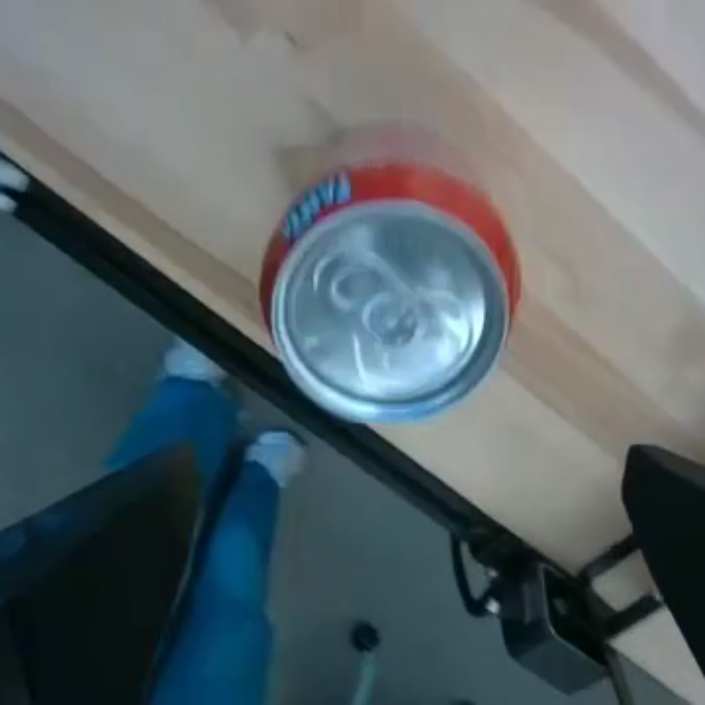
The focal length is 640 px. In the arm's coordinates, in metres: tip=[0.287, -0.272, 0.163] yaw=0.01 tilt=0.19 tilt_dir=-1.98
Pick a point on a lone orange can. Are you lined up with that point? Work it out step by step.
Lone orange can: pixel (390, 296)
Going straight down, the gripper lands at: (415, 337)
Offset right in the picture ≈ -0.006 m
Offset up in the picture ≈ 0.010 m
Picture right, in the arm's axes = (cos(yaw), sin(yaw)) = (cos(0.01), sin(0.01)) = (1.000, 0.010)
Picture up, in the arm's axes = (-sin(yaw), cos(yaw)) = (-0.010, 1.000)
Move = offset right × picture right + offset up × picture up = -0.006 × (1.000, 0.010) + 0.010 × (-0.010, 1.000) = (-0.006, 0.010) m
Target = tip + move = (0.287, -0.272) + (-0.006, 0.010) = (0.281, -0.262) m
Length of the move = √((-0.006)² + 0.010²) = 0.012 m
Lined up (within 0.02 m)? 0.012 < 0.02, so yes
